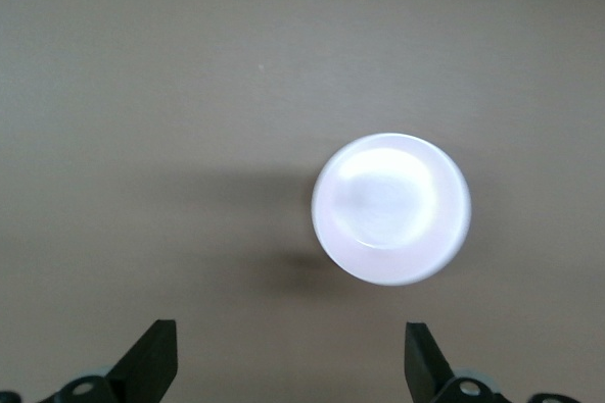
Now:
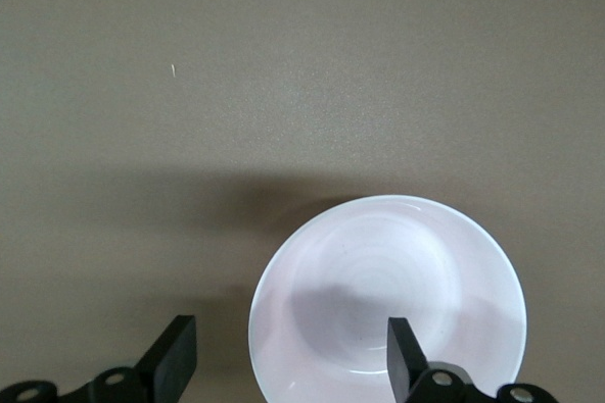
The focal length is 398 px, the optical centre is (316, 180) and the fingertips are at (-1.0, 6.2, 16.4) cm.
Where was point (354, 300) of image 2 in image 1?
[370, 203]
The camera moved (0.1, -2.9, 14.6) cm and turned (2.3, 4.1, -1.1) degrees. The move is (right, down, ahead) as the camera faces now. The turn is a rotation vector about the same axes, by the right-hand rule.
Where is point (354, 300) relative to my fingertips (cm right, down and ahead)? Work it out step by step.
In image 1: (370, 203)
Lens distortion: small
Without the rotation = (370, 203) rotated by (-2.3, -4.1, 1.1) degrees = (341, 220)
Shift in y = 220 − 300 = -80 px
Pixels from centre = 220 − 180 = 40 px
Depth = (focal length × move down − pixels from centre × move ahead) ÷ shift = (398 × (-2.9) − 40 × 14.6) ÷ (-80) = (-1154.2 − 584) ÷ (-80) = -1738.2 ÷ (-80) = 21.7 cm
Right of the camera = (x − centre x) × depth ÷ focal length = (354 − 316) × 21.7 ÷ 398 = 2.1 cm
Down from the camera = (y − centre y) × depth ÷ focal length = (300 − 180) × 21.7 ÷ 398 = 6.5 cm
Offset = (right, down, depth) − fingertips = (2.1, 6.5, 21.7) − (-1.0, 6.2, 16.4) = (3.1, 0.3, 5.3) cm
Between the fingers? no
